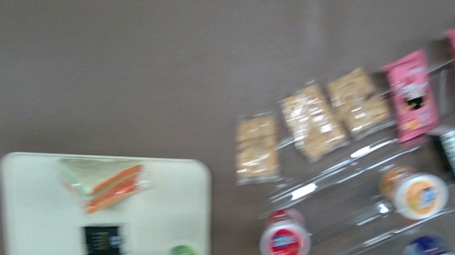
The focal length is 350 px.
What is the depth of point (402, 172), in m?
0.523
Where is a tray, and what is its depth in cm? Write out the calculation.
Position in the image: (37, 226)
Edge pixels: (3, 223), (210, 232)
Apparent span = sqrt((210 - 3)**2 + (232 - 223)**2) = 207 px
Actual span ~ 39.3 cm
Depth = focal length * actual span / apparent span = 350 * 39.3 / 207 = 66.4 cm
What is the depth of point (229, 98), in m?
0.596
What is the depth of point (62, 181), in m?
0.637
